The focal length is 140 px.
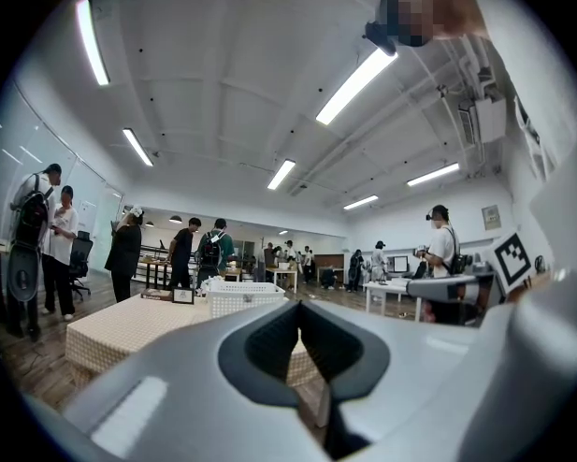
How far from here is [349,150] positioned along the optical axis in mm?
2492

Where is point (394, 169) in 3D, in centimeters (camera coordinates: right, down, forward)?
(264.6, -154.9, 285.7)

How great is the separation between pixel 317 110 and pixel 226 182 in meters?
3.134

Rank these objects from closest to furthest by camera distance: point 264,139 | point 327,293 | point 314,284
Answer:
point 264,139 < point 327,293 < point 314,284

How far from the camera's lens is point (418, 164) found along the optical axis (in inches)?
95.58

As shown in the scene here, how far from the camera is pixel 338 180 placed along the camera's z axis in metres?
3.790

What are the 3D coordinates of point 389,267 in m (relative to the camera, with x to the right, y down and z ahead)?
(2.842, 1.031, 3.393)

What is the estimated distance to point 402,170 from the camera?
280.0 centimetres

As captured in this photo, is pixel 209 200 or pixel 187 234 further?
pixel 209 200

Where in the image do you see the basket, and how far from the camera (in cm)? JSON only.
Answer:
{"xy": [244, 296], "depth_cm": 54.6}

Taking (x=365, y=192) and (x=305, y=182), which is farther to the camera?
(x=365, y=192)

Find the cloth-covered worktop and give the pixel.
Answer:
[122,332]

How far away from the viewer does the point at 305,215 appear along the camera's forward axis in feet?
16.001

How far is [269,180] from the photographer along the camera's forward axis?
4.268 m

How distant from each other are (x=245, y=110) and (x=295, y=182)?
2434 millimetres

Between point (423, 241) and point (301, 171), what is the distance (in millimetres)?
4196

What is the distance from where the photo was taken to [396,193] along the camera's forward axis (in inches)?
148.29

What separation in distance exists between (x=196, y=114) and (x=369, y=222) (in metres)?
5.903

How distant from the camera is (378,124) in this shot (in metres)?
1.885
